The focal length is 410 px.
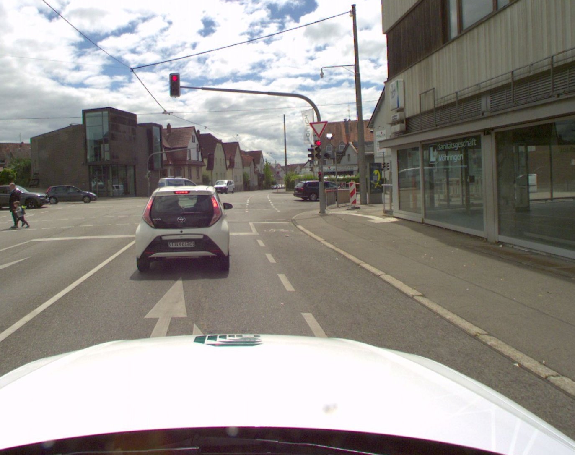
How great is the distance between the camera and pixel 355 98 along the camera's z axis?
83.3ft

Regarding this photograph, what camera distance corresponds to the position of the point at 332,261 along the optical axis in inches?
318

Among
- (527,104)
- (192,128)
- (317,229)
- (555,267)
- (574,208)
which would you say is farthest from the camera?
(192,128)

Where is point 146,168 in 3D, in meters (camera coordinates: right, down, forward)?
(-18.43, -7.48, 49.85)

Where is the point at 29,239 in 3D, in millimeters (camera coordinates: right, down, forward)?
(-7819, 398, 11250)

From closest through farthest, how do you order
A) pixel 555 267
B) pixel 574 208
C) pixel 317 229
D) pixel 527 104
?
pixel 555 267 → pixel 527 104 → pixel 317 229 → pixel 574 208

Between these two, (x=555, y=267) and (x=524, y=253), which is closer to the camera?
(x=555, y=267)

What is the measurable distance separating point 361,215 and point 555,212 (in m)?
5.53

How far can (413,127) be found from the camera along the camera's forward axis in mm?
12470

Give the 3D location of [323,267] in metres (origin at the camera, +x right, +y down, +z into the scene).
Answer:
(0.56, 0.67, 7.60)

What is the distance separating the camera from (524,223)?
10727 mm

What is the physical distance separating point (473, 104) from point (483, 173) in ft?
4.94

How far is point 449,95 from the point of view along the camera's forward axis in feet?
33.4

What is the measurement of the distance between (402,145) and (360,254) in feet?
19.5

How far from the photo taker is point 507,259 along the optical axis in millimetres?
7685

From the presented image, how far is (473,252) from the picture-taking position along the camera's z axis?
8344 mm

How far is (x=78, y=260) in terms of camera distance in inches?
310

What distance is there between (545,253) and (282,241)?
205 inches

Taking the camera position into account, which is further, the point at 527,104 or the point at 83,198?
the point at 83,198

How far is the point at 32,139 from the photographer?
51175 mm

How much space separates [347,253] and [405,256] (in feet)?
3.79

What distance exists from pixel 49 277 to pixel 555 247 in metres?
8.49

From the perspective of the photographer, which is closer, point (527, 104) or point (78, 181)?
point (527, 104)
